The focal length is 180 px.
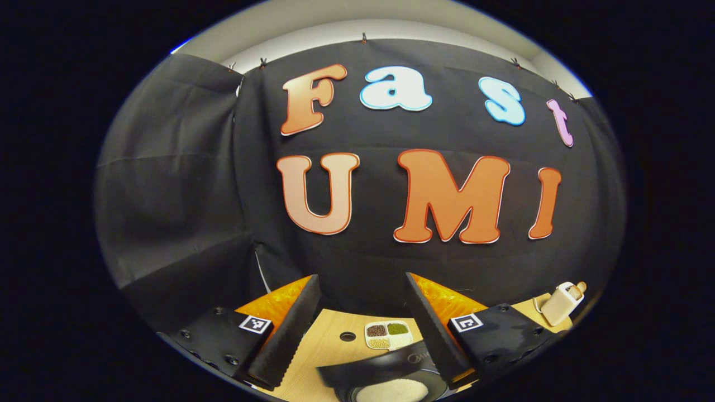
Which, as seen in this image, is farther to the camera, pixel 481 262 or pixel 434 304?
pixel 481 262

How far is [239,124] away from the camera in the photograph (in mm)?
561

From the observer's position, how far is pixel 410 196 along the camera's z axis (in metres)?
0.462

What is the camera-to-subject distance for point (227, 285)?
47.7 centimetres

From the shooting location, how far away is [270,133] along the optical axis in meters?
0.546

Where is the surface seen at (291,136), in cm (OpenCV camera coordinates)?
(-22.0, -24.2, 52.4)

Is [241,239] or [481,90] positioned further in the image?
[241,239]

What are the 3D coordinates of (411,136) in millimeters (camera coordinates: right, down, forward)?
(148, -200, 442)

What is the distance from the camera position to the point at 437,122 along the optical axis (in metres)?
0.419

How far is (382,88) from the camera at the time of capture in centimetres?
43.7

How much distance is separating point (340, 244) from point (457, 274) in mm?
403

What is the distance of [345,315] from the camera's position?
0.560m

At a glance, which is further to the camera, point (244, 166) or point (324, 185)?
point (244, 166)

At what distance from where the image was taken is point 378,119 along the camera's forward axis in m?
0.455

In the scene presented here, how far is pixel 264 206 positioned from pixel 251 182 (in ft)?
0.404

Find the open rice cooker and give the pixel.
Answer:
(385, 377)

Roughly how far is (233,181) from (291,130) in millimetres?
352

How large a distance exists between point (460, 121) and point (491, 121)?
0.118 meters
